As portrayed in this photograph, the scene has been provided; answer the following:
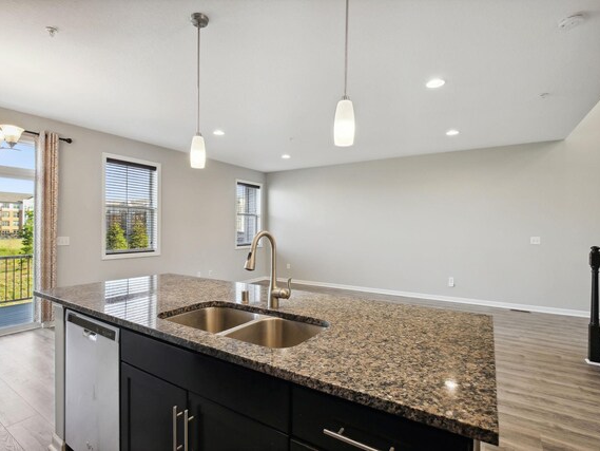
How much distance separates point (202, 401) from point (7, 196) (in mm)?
4270

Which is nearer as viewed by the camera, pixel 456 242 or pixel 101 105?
pixel 101 105

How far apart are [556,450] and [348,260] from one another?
15.7 feet

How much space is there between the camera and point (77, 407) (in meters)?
1.68

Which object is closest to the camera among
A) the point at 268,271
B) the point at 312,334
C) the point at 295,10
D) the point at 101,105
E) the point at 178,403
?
the point at 178,403

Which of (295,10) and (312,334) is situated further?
(295,10)

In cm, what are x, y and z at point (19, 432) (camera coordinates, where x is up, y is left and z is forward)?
(-135, 184, 197)

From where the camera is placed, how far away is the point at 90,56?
249 centimetres

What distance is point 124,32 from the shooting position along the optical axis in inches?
86.5

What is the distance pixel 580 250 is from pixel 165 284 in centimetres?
580

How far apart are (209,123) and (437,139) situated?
3.41m

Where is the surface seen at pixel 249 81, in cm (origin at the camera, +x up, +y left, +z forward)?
(137, 49, 299)

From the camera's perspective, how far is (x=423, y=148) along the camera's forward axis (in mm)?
5495

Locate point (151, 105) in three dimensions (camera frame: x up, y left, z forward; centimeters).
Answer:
(136, 169, 350)

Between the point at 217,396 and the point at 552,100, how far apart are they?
13.9 ft

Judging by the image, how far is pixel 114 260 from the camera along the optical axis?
15.1 feet

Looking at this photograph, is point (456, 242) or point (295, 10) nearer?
point (295, 10)

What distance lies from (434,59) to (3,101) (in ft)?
14.6

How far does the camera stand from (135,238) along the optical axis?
499 cm

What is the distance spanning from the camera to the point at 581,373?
3.02 m

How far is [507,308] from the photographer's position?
17.4ft

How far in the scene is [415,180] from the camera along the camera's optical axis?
238 inches

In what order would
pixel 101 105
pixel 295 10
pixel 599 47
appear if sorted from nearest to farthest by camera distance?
1. pixel 295 10
2. pixel 599 47
3. pixel 101 105
